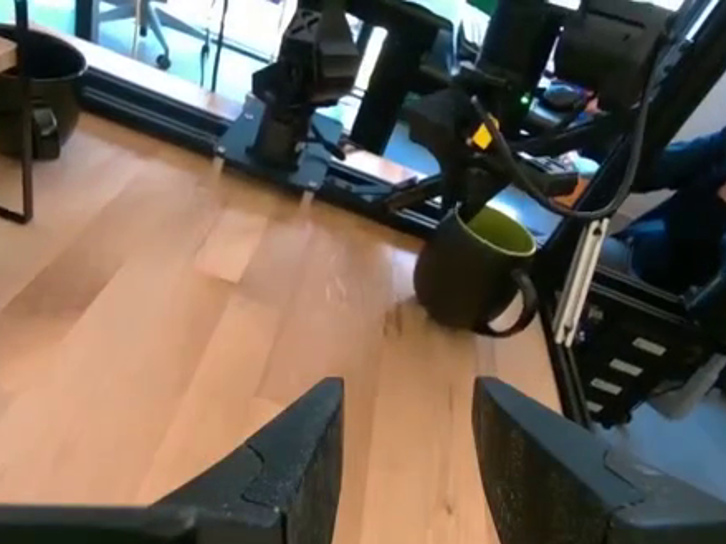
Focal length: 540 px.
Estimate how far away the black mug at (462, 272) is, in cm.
52.1
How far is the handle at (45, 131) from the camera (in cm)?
47.0
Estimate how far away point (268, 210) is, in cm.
58.5
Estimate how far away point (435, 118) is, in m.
0.44
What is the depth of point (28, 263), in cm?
41.4
